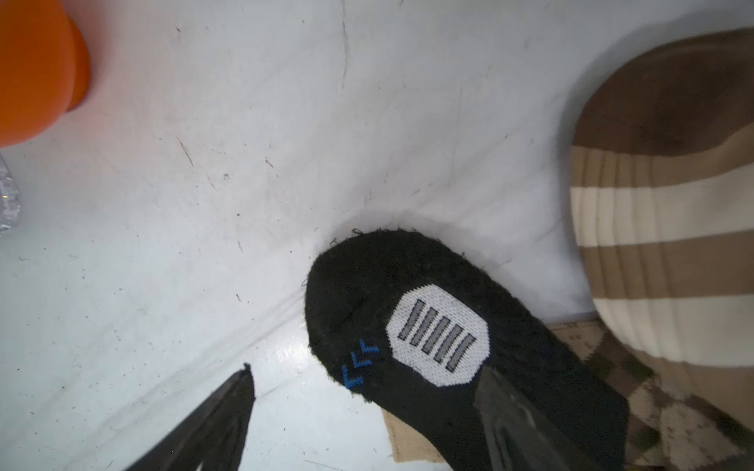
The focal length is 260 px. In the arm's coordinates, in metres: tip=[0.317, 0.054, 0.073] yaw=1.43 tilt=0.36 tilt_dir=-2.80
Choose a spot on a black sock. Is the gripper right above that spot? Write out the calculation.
Black sock: at (429, 325)
Where the gripper would land: (382, 328)
Gap right in the image ≈ 0.024 m
Gap up in the image ≈ 0.001 m
Image right, in the arm's axes = (cos(yaw), sin(yaw)) = (cos(1.43), sin(1.43)) = (0.140, 0.990)
Image up, in the arm's axes = (-sin(yaw), cos(yaw)) = (-0.990, 0.140)
Move = gap right * image right + gap up * image up = 0.024 * (0.140, 0.990) + 0.001 * (-0.990, 0.140) = (0.002, 0.024) m
Target = tip + move = (0.317, 0.054) + (0.002, 0.024) = (0.319, 0.078) m
Distance to move = sqrt(0.002^2 + 0.024^2) = 0.024 m
Lined up (within 0.02 m)? 0.024 >= 0.02, so no
